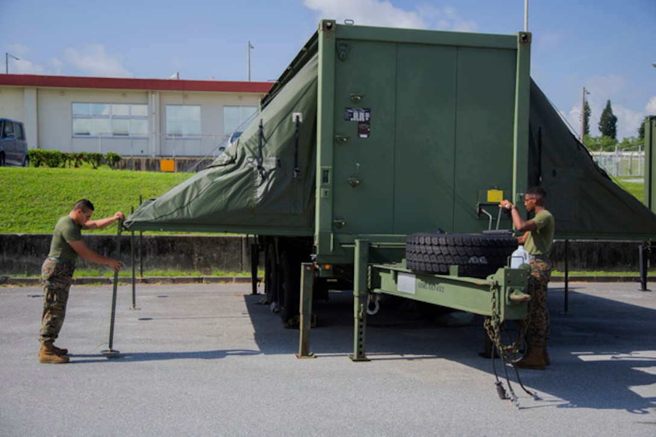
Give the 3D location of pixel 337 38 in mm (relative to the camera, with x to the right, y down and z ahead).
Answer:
(114, -2070, 7723)

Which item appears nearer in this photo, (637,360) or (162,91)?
(637,360)

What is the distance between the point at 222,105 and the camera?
32969 mm

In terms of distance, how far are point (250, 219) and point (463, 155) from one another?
2.65 meters

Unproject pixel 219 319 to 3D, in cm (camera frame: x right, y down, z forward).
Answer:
(-163, 153, 1015)

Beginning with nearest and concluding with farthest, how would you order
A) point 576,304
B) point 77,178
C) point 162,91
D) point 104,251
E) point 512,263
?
point 512,263, point 576,304, point 104,251, point 77,178, point 162,91

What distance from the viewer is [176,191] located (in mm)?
7914

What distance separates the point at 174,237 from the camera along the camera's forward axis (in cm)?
1491

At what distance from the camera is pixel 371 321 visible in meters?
10.2

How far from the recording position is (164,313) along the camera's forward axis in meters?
10.6

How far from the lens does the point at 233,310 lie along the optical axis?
1112 cm

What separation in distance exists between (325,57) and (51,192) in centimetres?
1316

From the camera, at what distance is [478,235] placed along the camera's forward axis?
6418 millimetres

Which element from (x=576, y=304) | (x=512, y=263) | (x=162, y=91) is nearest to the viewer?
(x=512, y=263)

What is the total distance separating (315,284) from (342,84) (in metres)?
3.05

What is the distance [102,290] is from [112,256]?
1.54 metres

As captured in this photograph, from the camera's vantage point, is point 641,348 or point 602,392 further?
point 641,348

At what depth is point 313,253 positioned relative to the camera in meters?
8.28

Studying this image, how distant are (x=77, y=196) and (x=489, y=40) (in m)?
13.7

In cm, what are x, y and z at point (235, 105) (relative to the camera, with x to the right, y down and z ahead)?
(-453, -552, 3294)

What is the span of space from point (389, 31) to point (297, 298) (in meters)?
3.69

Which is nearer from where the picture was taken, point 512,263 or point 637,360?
point 512,263

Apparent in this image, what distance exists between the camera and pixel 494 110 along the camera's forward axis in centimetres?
805
